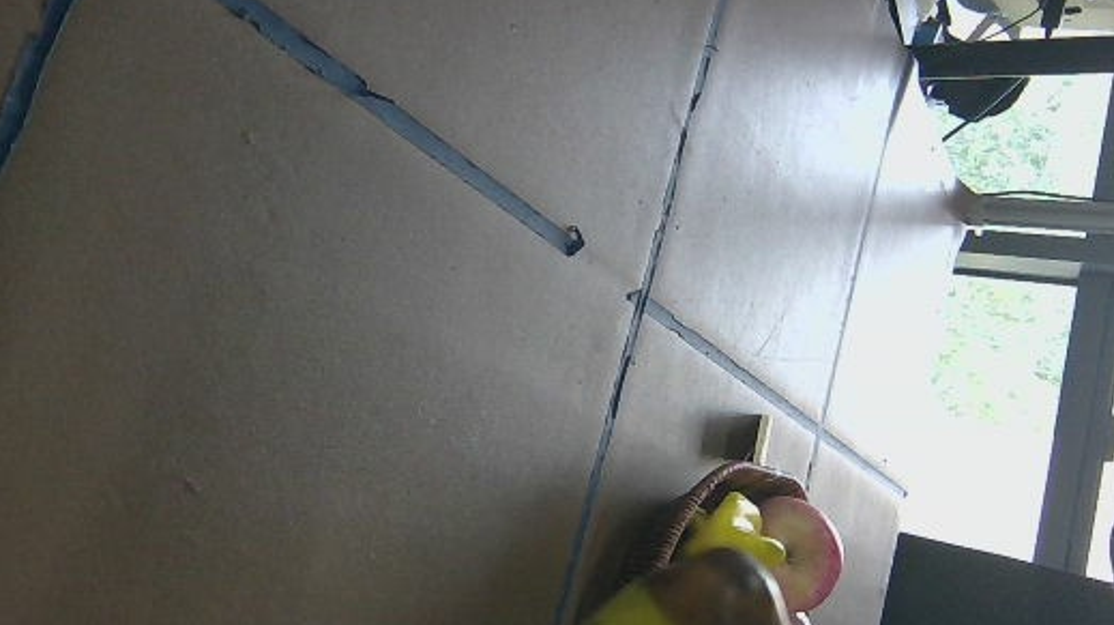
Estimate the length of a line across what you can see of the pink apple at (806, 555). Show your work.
Real span ~ 7.6 cm
Edge pixels: (792, 499), (818, 603)
Span in the image = sqrt((818 - 792)**2 + (603 - 499)**2) = 107 px
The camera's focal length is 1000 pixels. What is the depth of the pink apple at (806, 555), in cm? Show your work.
Depth = focal length * real span / span in the image = 1000 * 7.6 / 107 = 71.0 cm
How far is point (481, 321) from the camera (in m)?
0.483
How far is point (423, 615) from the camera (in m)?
0.475
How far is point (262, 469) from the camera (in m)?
0.382
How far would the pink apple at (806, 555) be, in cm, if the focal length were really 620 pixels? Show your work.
Depth = focal length * real span / span in the image = 620 * 7.6 / 107 = 44.0 cm
